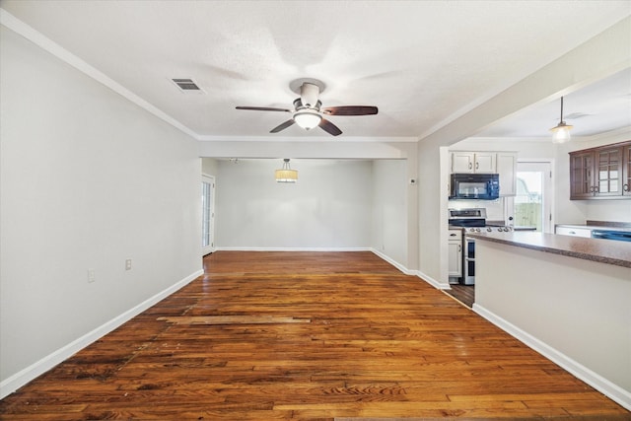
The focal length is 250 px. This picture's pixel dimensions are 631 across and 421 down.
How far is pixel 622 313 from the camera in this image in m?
1.65

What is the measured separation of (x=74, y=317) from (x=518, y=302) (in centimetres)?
403

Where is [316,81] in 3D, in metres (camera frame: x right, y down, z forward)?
(0.01, -1.24, 2.45)

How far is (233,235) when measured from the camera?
7336 millimetres

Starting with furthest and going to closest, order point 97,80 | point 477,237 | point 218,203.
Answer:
point 218,203 → point 477,237 → point 97,80

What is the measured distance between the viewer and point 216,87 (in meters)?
2.62

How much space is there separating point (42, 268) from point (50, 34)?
171 cm

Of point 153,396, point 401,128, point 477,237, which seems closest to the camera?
point 153,396

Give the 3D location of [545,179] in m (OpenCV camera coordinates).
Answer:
(4.35, -0.58, 4.81)

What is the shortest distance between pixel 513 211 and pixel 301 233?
4896mm

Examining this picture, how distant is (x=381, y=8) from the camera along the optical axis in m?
1.56

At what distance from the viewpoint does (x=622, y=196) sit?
13.0ft

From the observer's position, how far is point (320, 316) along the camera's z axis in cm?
293

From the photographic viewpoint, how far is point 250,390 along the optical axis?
1760 mm

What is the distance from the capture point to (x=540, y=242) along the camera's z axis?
7.62 feet

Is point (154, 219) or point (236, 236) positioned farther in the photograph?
point (236, 236)

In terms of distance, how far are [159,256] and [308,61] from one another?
301 centimetres

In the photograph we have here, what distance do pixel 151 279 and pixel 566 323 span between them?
13.9 feet

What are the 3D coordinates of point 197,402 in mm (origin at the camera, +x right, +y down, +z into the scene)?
(-764, 1247, 1650)

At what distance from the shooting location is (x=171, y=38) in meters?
1.86

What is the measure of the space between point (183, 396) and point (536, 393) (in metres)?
2.39

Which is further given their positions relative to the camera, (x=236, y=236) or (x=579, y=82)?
(x=236, y=236)
